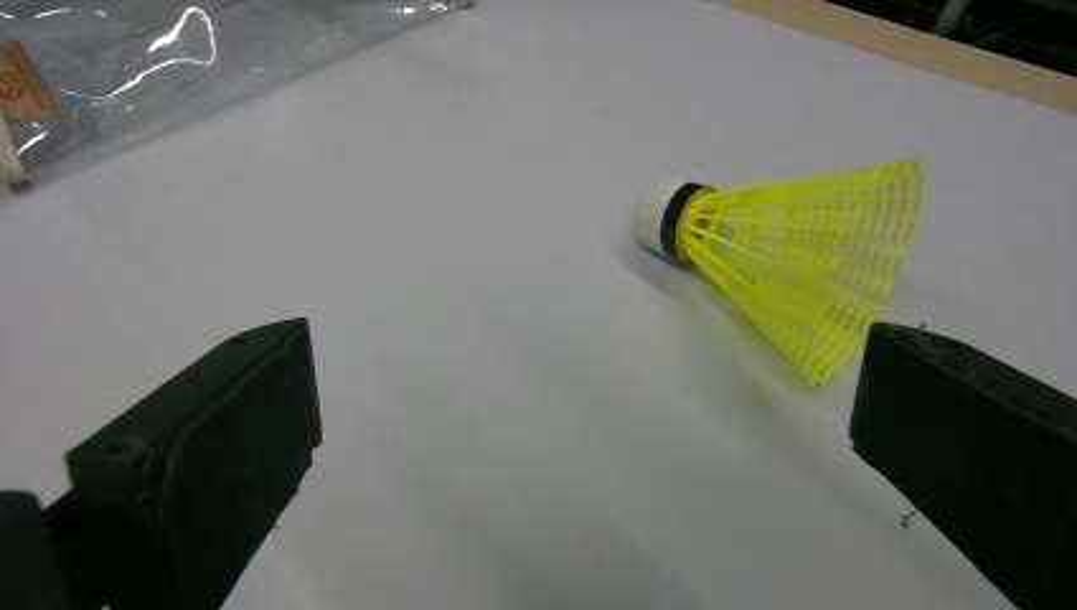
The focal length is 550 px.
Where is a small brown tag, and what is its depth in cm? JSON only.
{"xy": [29, 105], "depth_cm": 23.3}
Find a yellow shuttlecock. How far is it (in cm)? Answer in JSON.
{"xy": [798, 242], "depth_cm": 15.2}
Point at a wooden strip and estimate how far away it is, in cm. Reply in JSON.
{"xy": [948, 57], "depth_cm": 32.2}
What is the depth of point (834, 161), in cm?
23.2
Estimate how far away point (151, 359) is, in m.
0.176
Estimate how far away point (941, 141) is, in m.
0.238
